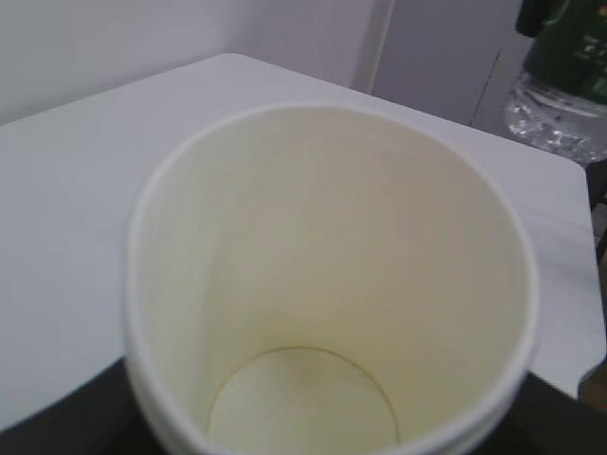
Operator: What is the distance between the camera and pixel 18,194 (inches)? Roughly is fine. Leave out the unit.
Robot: 15
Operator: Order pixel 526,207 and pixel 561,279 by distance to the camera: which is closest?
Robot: pixel 561,279
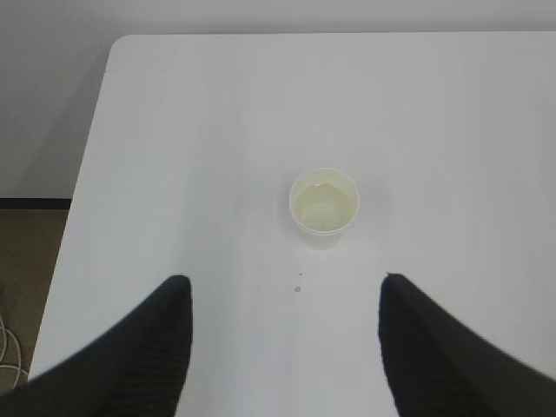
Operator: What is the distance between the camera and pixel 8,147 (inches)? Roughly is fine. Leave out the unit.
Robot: 42
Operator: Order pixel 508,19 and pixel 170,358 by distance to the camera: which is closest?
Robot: pixel 170,358
